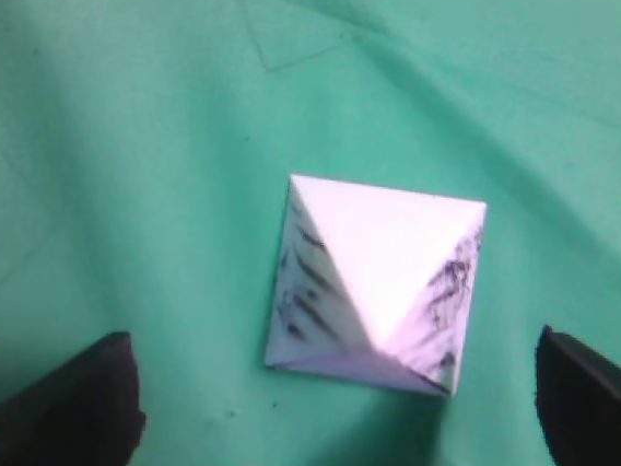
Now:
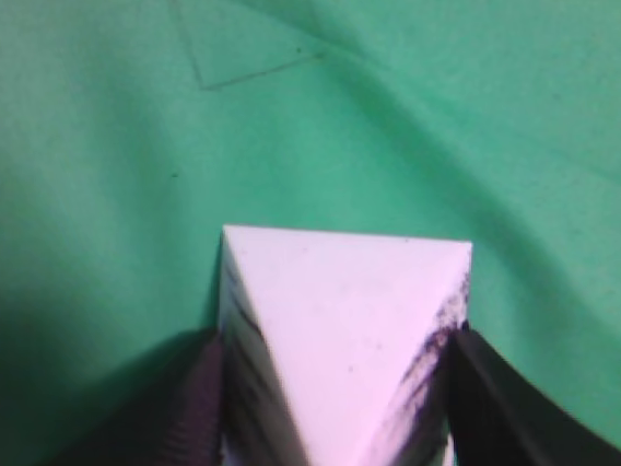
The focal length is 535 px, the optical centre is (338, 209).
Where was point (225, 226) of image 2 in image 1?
[291, 175]
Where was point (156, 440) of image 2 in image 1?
on the gripper
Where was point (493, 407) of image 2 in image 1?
on the gripper
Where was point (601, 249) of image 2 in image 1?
[596, 180]
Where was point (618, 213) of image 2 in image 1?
[608, 149]
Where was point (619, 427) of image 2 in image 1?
out of view
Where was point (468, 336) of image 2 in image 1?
on the gripper
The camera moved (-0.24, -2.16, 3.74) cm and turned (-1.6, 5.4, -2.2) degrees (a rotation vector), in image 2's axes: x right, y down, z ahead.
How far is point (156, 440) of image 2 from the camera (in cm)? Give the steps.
Same point in image 1: it moves with the camera, so can't triangulate
Depth by eye ≈ 7.5 cm
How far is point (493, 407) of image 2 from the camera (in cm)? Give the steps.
Same point in image 1: it moves with the camera, so can't triangulate
Depth by eye ≈ 8.7 cm
